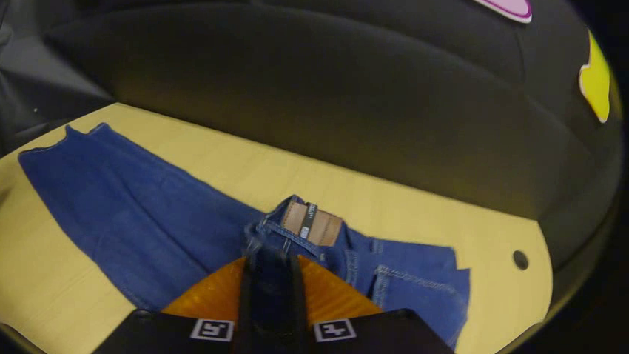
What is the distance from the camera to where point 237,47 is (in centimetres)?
25.2

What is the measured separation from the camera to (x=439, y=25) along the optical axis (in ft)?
0.605

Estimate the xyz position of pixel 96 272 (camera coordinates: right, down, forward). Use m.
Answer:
(-0.215, 0.126, 0.149)

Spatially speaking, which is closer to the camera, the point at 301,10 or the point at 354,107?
the point at 301,10

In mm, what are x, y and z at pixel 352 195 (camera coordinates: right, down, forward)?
(56, 31, 340)

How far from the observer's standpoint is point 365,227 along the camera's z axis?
299 mm

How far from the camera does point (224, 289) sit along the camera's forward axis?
96 millimetres

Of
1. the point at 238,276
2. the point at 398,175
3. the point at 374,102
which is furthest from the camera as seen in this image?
the point at 398,175

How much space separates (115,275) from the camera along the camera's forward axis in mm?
154

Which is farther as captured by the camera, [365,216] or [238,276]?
[365,216]

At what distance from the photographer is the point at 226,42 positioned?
0.248 meters

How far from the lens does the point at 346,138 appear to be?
341mm

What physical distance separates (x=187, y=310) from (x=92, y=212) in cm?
25.2

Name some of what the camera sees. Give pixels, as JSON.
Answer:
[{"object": "waist", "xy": [307, 224]}]

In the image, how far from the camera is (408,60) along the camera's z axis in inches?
9.01

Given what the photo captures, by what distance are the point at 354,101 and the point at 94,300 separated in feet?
1.314

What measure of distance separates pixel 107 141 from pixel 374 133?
447 millimetres

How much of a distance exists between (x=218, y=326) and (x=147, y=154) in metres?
0.339
